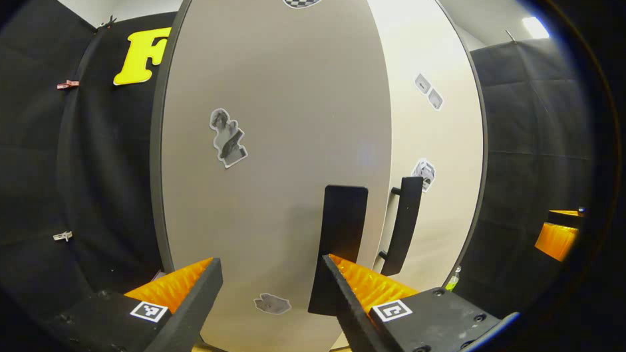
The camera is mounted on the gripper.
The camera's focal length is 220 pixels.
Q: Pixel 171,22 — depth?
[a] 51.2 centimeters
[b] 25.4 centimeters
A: a
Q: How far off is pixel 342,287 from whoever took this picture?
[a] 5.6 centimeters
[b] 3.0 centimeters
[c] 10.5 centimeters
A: c
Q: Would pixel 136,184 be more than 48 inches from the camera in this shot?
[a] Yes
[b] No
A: b
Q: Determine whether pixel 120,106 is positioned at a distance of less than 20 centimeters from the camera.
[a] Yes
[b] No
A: b
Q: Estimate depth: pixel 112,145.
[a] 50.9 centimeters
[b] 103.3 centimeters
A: a
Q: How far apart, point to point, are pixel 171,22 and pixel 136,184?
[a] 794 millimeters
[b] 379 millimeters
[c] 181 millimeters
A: a
